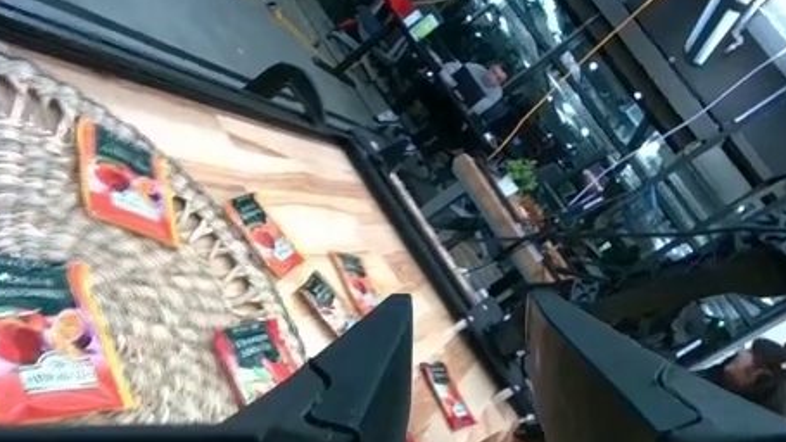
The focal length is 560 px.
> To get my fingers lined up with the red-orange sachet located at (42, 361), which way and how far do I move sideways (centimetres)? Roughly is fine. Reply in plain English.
Taken left-right from the claw, the red-orange sachet located at (42, 361) is located 16 centimetres to the left.
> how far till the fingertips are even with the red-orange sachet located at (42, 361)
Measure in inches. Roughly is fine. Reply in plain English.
Along the gripper's pointing direction, the red-orange sachet located at (42, 361) lies ahead of the fingertips by 4 inches.
